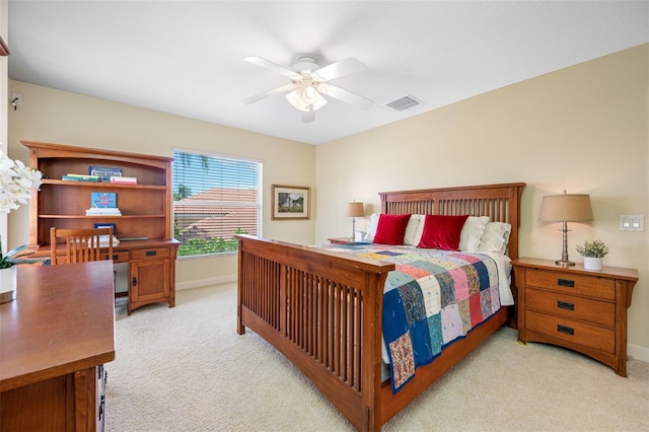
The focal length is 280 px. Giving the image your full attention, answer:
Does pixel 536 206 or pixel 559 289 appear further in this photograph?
pixel 536 206

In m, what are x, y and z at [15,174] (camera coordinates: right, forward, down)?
(-1.06, 0.94, -0.14)

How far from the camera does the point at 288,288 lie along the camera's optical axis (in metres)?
2.03

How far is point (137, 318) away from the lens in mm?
2973

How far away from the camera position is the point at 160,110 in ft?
12.3

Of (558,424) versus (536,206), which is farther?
(536,206)

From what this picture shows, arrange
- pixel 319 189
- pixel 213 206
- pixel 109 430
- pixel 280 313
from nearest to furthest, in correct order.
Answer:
1. pixel 109 430
2. pixel 280 313
3. pixel 213 206
4. pixel 319 189

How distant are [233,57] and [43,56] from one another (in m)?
1.72

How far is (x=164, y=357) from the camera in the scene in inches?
88.0

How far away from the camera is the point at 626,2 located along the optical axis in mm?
1836

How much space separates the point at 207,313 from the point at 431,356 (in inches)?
98.2

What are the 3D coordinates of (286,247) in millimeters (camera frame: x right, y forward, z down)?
(-275, 1994, 231)

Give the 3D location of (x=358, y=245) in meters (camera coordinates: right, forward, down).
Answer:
(0.41, 3.32, 0.36)

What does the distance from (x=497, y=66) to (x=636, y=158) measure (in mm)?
1377

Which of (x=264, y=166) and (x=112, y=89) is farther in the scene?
(x=264, y=166)

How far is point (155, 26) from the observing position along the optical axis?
211cm

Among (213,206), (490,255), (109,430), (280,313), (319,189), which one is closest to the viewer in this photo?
(109,430)

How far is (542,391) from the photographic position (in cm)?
184

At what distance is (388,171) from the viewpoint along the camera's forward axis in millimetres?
4266

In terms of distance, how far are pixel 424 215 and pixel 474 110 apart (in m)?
1.38

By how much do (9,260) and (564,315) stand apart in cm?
351

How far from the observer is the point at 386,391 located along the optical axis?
1.43 meters

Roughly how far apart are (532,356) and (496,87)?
270 cm
